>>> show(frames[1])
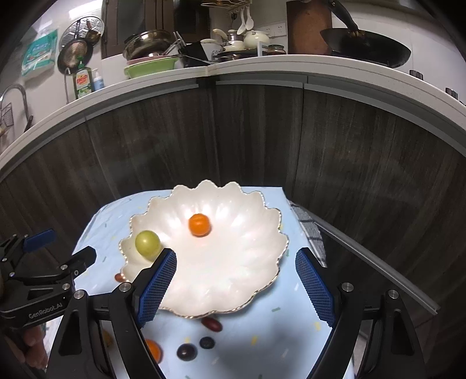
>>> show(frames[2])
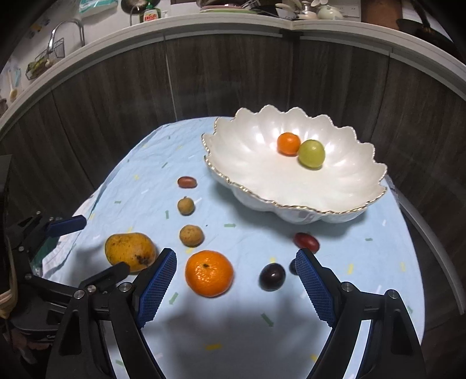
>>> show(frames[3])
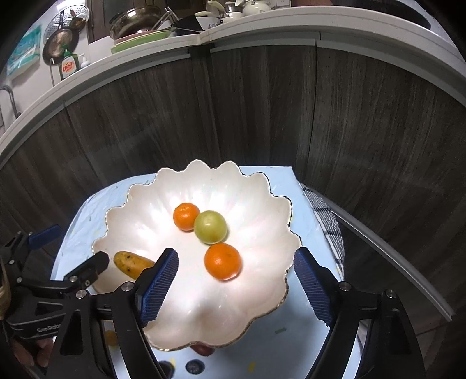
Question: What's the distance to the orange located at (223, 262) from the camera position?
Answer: Approximately 8.0 inches.

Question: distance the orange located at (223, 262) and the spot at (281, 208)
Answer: Approximately 3.9 inches.

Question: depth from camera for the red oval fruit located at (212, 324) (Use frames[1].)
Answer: Approximately 8.3 inches.

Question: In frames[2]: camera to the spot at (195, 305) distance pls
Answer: Approximately 6.1 inches.

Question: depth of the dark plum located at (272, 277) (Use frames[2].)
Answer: Approximately 6.2 inches.

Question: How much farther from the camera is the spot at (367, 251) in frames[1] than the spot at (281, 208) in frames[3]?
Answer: 4.5 inches.

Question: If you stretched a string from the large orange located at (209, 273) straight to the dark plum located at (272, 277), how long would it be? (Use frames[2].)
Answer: Approximately 2.3 inches.

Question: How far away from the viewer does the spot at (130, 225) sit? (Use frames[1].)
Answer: Approximately 11.7 inches.

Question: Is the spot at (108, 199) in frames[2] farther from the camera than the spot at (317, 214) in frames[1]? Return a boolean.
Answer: False

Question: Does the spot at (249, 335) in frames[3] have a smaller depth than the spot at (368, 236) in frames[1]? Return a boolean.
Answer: True

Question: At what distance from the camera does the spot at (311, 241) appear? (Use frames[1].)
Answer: Approximately 13.0 inches.

